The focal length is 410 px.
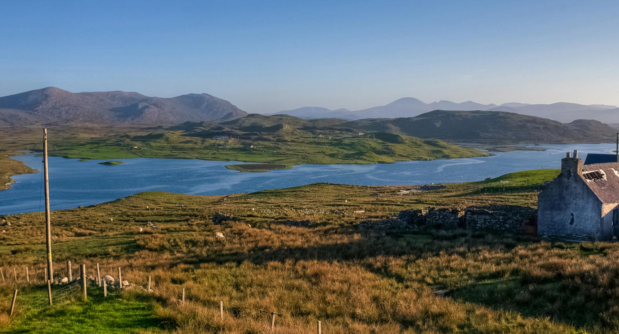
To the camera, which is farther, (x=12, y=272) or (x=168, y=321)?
(x=12, y=272)

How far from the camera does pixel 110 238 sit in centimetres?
3637

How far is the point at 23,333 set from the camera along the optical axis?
1161cm

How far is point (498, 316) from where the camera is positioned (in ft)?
44.9

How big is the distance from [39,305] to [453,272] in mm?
17054

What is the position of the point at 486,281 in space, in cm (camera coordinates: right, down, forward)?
(809, 524, 1816)

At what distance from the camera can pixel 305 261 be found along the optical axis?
23.3m

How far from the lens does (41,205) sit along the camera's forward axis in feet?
266

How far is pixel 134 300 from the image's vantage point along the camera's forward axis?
14.9 meters

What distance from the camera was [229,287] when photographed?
60.7ft

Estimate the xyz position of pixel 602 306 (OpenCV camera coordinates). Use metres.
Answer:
(10.10, 4.82, 13.39)

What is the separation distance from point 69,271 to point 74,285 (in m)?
2.78

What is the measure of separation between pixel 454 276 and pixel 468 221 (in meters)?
14.6

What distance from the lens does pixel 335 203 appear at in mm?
62026

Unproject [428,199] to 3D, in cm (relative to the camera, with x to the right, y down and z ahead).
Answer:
(1849, 514, 6238)

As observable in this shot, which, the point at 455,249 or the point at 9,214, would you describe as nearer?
the point at 455,249

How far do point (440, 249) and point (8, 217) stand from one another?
57.6 meters

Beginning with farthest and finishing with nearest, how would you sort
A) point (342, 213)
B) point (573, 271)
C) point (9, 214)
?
point (9, 214) > point (342, 213) > point (573, 271)

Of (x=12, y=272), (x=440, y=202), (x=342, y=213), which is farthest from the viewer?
(x=440, y=202)

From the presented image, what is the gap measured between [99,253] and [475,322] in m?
26.4

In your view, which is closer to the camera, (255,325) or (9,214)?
(255,325)

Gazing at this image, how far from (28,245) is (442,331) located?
3470 cm

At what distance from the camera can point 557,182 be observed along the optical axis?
28.6 m
